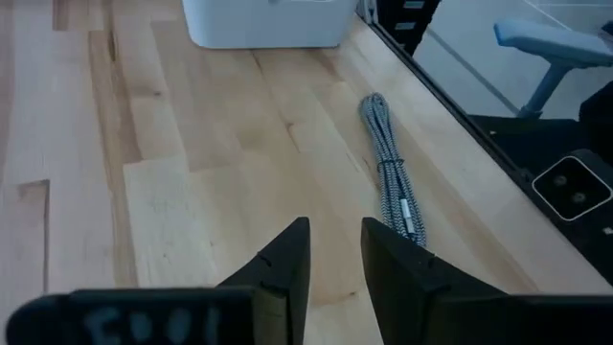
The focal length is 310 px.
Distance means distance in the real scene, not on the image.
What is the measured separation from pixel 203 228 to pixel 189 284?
3.7 centimetres

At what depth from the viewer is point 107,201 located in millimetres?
205

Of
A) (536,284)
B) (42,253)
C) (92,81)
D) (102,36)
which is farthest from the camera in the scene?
(102,36)

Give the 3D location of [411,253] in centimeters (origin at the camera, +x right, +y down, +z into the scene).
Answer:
(2.5, 1.9, 7.6)

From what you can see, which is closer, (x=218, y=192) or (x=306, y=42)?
(x=218, y=192)

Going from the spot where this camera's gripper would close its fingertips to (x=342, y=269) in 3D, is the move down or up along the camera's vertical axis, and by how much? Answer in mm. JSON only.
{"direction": "down", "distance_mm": 44}

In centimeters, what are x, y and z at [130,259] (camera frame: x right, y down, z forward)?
(-10.7, 5.0, 18.6)

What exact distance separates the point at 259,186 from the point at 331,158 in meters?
0.07

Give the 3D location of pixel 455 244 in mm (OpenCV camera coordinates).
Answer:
(111, 53, 235)

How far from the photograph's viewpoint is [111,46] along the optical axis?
0.30 meters

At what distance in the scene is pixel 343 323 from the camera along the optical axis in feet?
0.61

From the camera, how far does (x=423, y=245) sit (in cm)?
22.5

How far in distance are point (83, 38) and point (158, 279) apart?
0.861ft

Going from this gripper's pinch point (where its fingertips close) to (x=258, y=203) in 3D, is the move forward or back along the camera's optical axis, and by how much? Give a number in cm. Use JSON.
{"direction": "forward", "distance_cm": 11.6}

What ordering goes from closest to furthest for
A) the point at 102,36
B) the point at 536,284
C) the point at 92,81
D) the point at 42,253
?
1. the point at 42,253
2. the point at 536,284
3. the point at 92,81
4. the point at 102,36

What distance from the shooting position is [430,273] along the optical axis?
0.216 feet

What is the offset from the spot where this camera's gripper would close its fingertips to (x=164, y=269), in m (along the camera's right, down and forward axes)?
(-0.097, 0.038, 0.076)

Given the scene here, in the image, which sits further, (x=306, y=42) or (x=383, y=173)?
(x=306, y=42)

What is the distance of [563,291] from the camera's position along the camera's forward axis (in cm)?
22.7

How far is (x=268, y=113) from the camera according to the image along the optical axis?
28.4 cm

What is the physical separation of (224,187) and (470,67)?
2.10 meters

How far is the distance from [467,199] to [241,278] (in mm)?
251

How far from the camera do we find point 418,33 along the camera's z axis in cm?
61.8

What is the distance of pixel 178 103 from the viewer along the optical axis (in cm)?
27.1

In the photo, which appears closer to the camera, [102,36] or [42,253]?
[42,253]

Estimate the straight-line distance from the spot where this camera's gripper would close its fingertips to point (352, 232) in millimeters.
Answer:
120
